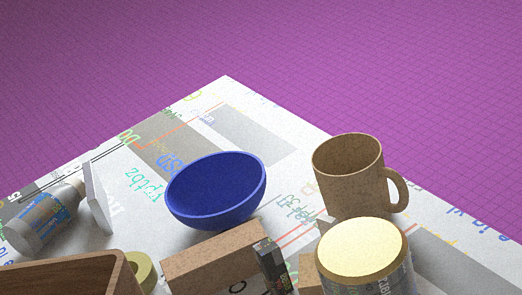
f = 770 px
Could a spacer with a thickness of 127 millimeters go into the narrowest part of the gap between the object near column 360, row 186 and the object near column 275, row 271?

no

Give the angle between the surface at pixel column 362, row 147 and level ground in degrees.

89 degrees

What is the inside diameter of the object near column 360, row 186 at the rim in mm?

68 millimeters

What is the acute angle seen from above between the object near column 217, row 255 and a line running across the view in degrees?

20 degrees

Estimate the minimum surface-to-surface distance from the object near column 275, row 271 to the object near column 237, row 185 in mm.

75 millimeters

